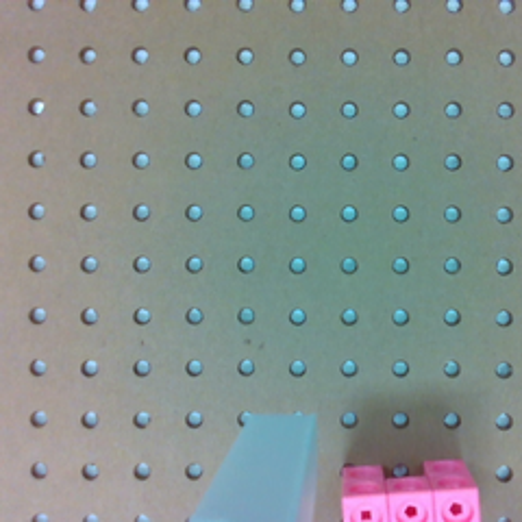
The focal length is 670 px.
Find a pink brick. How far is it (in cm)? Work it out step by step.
Pixel: (409, 494)
Opposite edges: (388, 499), (433, 499)
Size in the image = 433 − 388 = 45 px
Physical size ≈ 1.9 cm
Distance from the camera = focal length × physical size ÷ size in the image = 670 × 1.9 ÷ 45 = 28.3 cm
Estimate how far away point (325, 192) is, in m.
0.320
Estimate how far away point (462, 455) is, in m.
0.322
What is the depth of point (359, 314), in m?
0.321
